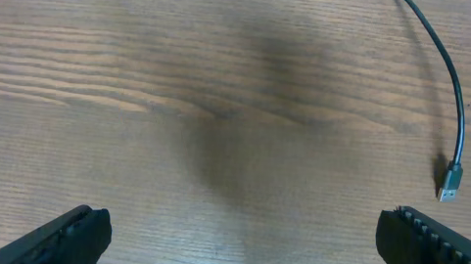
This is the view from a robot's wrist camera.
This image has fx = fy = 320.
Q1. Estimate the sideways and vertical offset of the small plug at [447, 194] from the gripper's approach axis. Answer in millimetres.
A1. You'd move 167 millimetres to the right and 104 millimetres down.

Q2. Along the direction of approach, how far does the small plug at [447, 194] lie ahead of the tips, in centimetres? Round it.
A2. 14 centimetres ahead.

